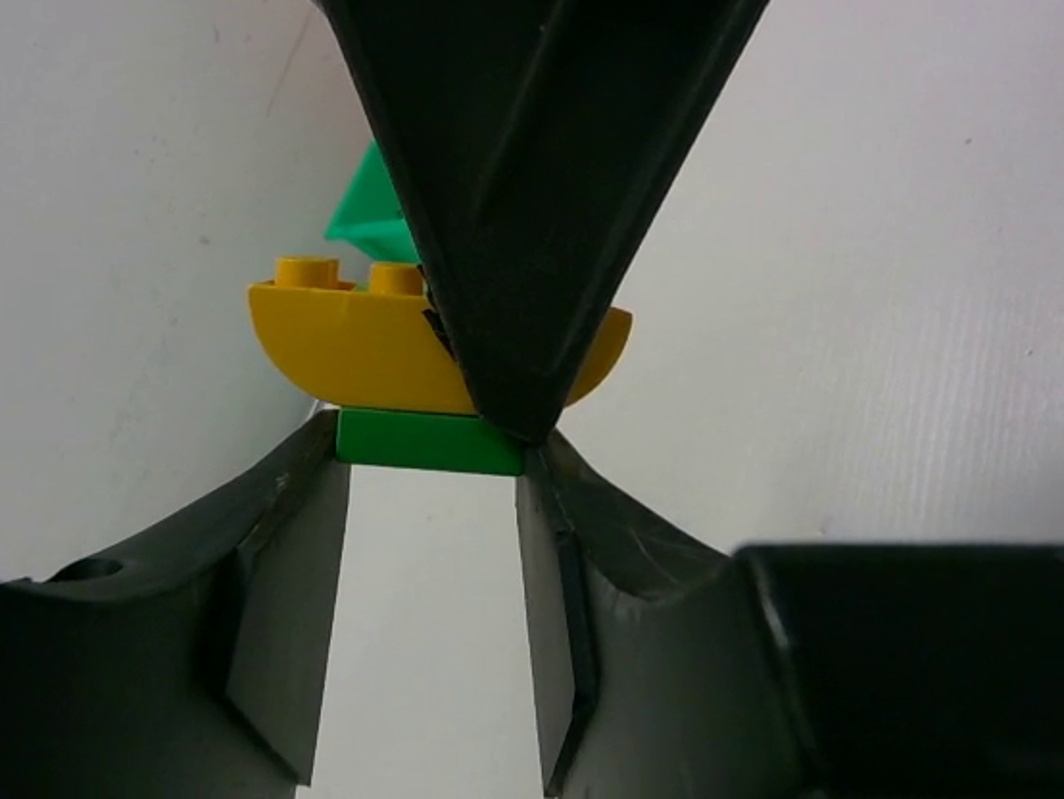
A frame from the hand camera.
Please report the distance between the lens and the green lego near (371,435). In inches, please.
4.9 in
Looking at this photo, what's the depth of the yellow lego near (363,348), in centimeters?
12.2 cm
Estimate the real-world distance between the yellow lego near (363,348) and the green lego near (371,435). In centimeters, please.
1.5 cm
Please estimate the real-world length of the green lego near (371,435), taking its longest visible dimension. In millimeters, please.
31 mm
